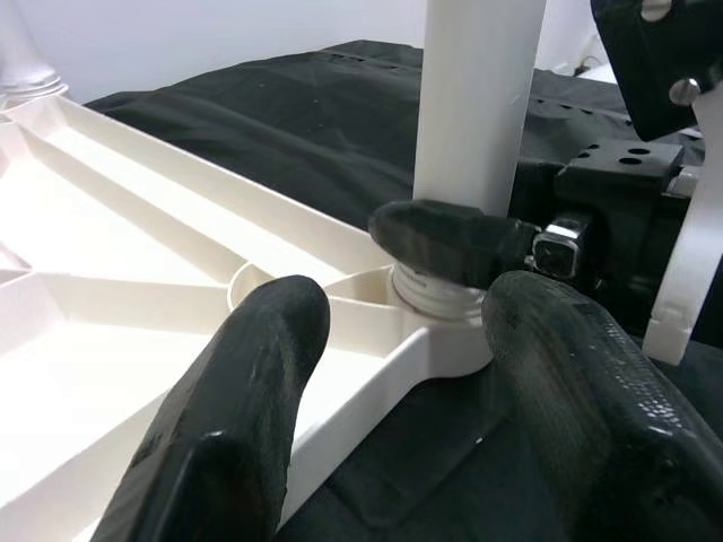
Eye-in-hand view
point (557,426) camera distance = 3 in
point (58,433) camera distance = 6 in
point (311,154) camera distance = 14 in
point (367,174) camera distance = 13 in
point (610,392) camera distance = 2 in
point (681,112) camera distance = 5 in
